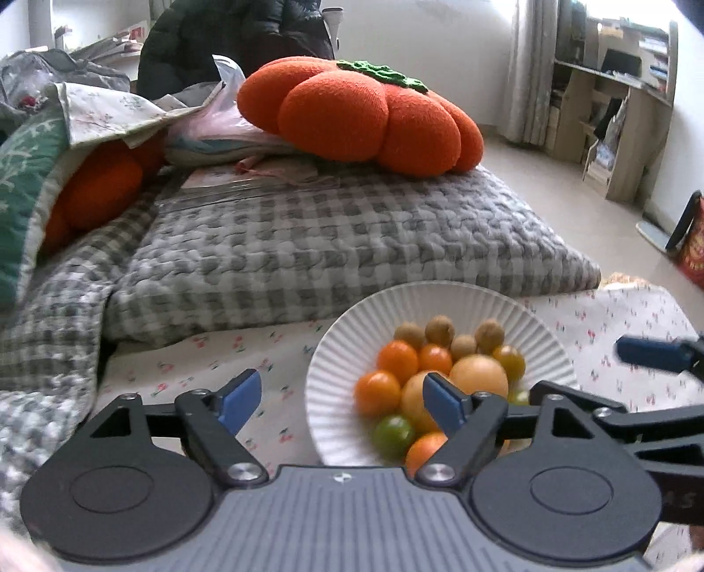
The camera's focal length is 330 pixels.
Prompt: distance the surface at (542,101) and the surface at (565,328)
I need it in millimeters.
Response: 2144 millimeters

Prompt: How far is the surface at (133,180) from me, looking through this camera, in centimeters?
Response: 40.5 centimeters

